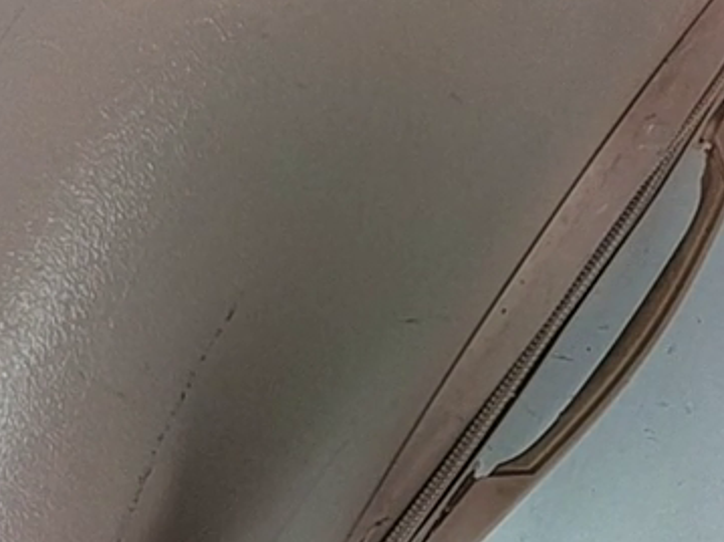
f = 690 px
Operator: What's the distance to the surface at (97, 462) from the camera position?
Options: 0.090 meters | 0.058 meters
Robot: 0.090 meters
Operator: The surface at (85, 518) to the surface at (180, 504), how far?
Robot: 0.014 meters.
Operator: What distance is the surface at (180, 504) from the camera at?
Options: 0.206 meters | 0.094 meters
Robot: 0.094 meters
Operator: ok so the surface at (702, 405) and the surface at (85, 518), which one is further away from the camera in this shot
Options: the surface at (85, 518) | the surface at (702, 405)
Robot: the surface at (702, 405)
